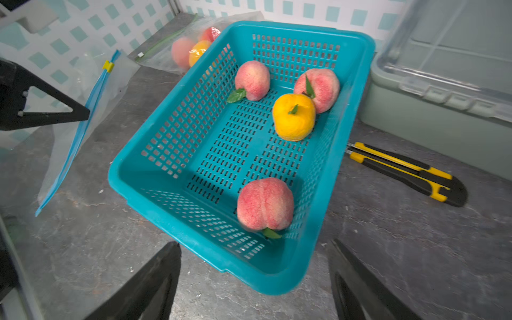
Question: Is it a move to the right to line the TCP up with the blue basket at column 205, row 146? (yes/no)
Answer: no

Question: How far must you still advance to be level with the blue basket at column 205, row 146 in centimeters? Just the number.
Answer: 26.3

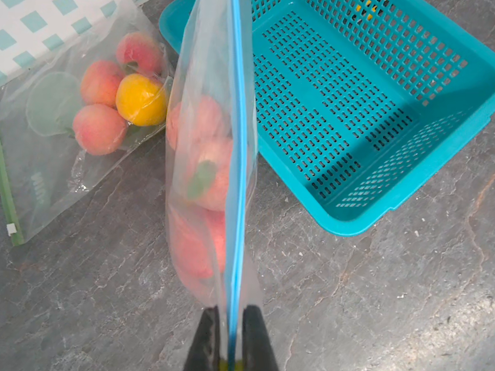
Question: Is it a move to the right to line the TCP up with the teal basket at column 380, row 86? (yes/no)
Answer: yes

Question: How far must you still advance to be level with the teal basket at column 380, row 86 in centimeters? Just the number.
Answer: 37.1

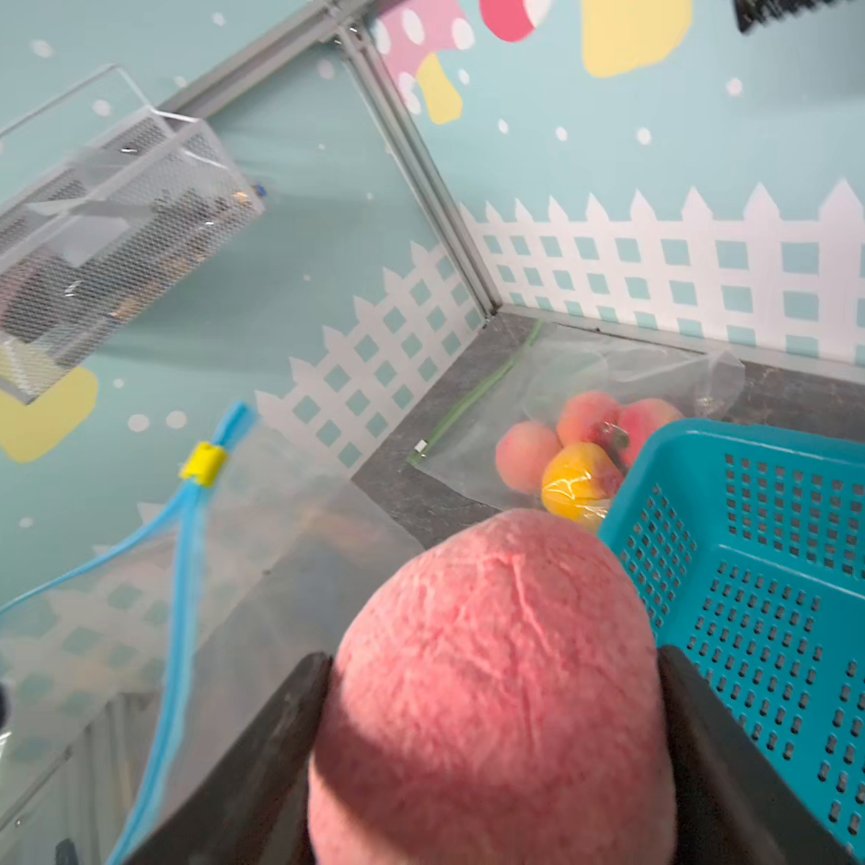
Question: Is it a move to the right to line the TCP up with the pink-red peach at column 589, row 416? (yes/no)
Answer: yes

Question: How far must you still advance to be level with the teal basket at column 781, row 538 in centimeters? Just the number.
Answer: 21.9

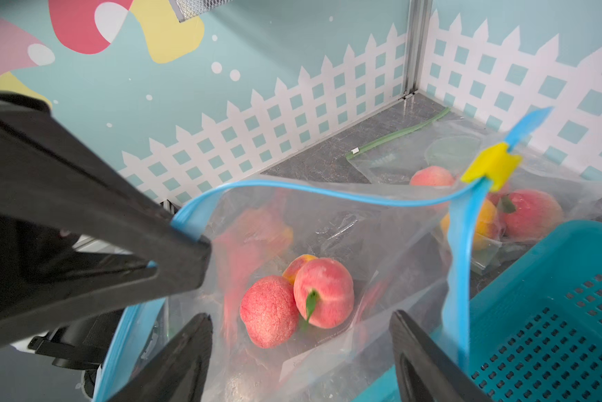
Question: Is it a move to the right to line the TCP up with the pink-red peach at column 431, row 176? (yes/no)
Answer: yes

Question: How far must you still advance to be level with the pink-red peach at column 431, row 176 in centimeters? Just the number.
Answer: 29.6

